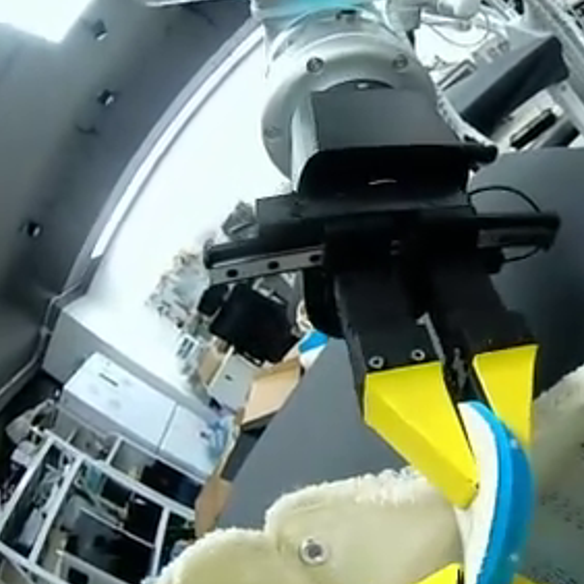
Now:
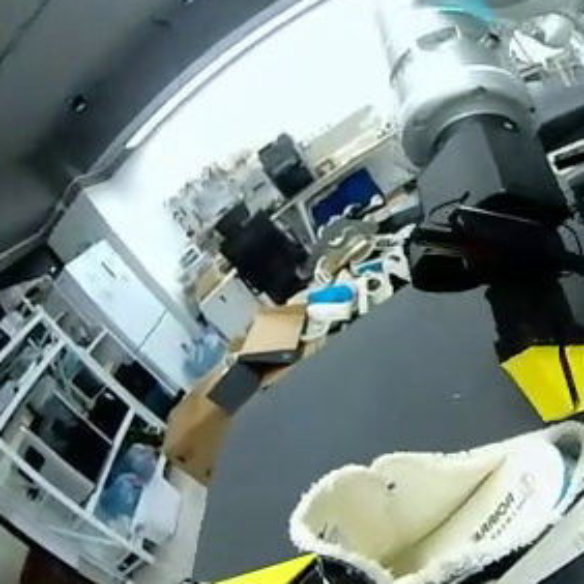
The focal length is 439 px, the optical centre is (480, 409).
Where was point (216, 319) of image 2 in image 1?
[227, 400]
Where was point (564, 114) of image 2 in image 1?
[494, 85]
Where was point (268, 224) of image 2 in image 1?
[251, 293]
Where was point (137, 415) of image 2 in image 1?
[173, 513]
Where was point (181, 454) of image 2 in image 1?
hidden
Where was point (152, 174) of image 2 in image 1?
[125, 277]
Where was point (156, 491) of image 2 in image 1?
hidden
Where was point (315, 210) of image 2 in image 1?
hidden
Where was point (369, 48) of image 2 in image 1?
hidden
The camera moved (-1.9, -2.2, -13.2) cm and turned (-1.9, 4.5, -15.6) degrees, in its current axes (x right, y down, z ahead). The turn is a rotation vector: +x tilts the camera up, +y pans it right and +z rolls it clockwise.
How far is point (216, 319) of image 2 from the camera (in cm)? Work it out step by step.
Match in image 1: (227, 400)
Lens distortion: too large to triangulate
Depth by eye ≈ 336.9 cm
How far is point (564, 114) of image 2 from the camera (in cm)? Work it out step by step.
Match in image 1: (494, 85)
Lens distortion: too large to triangulate
Depth by eye ≈ 106.0 cm
